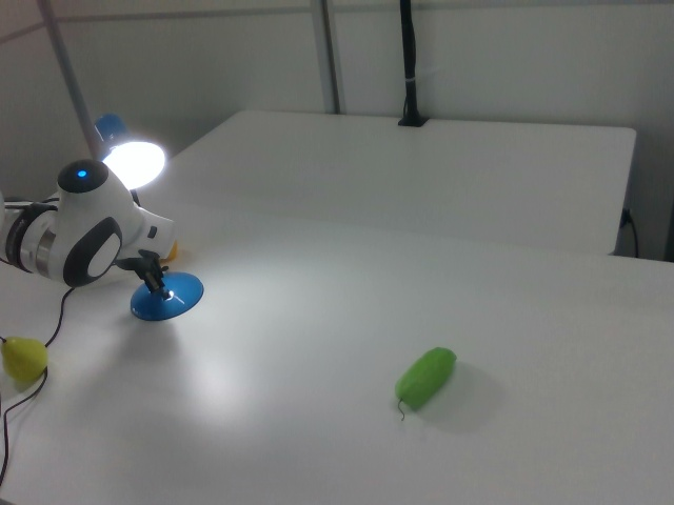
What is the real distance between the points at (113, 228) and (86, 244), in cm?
4.8
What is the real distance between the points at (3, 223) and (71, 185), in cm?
18.4
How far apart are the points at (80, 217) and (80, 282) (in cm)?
9.5
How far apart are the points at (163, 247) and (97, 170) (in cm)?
16.7
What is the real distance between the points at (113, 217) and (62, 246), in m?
0.085
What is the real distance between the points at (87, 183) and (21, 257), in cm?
14.2
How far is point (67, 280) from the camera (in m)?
0.900
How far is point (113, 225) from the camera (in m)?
0.931
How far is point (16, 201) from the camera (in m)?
0.938
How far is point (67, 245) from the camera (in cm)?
88.6
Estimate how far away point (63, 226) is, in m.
0.891
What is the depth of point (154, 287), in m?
1.116
